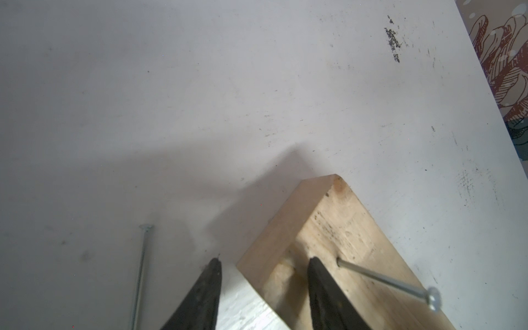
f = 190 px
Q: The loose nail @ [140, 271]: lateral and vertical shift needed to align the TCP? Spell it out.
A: three inches left; zero inches down
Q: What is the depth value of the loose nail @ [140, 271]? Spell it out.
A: four inches
